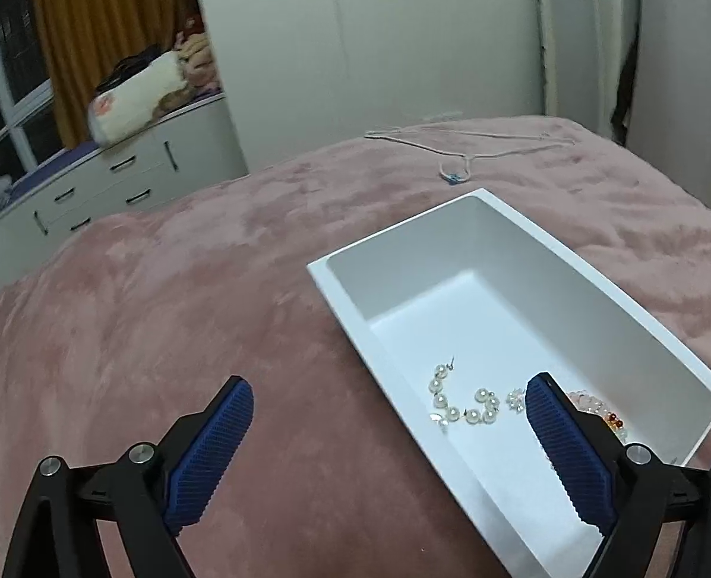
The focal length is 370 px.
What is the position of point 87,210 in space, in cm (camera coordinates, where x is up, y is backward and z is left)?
(34.1, -130.2, 123.3)

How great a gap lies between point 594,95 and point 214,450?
1872mm

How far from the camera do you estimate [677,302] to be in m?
0.278

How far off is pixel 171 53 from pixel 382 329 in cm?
143.6

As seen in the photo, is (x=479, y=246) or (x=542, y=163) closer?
(x=479, y=246)

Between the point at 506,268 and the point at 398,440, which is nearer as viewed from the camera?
the point at 398,440

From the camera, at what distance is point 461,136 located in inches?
23.79

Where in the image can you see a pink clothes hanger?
[472,148]

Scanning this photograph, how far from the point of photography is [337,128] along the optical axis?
112.9 cm

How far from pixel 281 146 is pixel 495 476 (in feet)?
3.652

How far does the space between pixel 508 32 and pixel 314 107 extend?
2.648 ft

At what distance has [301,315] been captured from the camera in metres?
0.381

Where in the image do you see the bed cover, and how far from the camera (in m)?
(144,316), 0.396 m

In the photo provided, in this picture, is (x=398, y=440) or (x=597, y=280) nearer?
(x=597, y=280)

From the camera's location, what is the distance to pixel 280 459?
270 mm

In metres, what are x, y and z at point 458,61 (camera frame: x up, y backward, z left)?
(0.819, -1.089, -0.357)

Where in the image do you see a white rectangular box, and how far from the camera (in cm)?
(406, 240), 32.6 cm

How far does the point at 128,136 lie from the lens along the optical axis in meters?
1.163

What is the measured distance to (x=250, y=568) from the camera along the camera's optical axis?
208 millimetres

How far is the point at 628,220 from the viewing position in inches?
14.91
